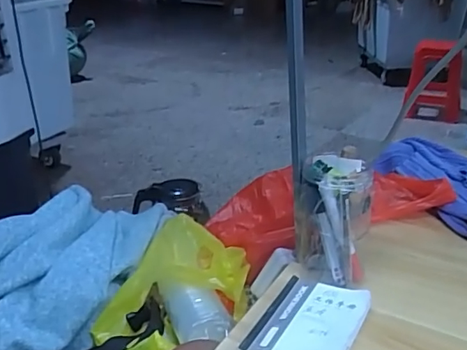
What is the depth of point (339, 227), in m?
0.576
